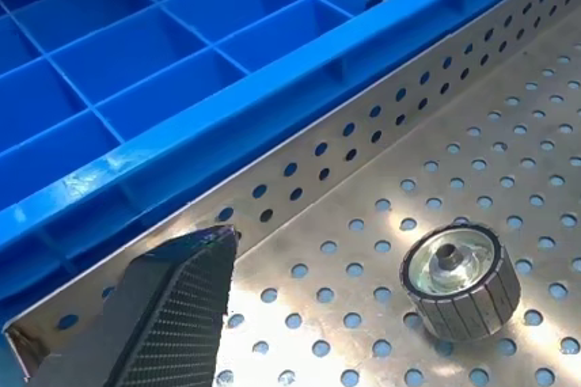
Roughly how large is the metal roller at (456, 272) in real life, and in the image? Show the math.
Physical size ≈ 4.1 cm
Edges: (434, 231), (490, 335)
Size in the image = sqrt((490 - 434)^2 + (335 - 231)^2) = 118 px
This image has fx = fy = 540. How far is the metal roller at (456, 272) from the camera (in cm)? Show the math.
Depth = focal length * physical size / size in the image = 540 * 4.1 / 118 = 18.8 cm
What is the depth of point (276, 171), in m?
0.211
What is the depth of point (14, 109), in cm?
24.6
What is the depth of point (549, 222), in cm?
22.8
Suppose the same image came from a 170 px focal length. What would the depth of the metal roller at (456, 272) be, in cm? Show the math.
Depth = focal length * physical size / size in the image = 170 * 4.1 / 118 = 5.9 cm
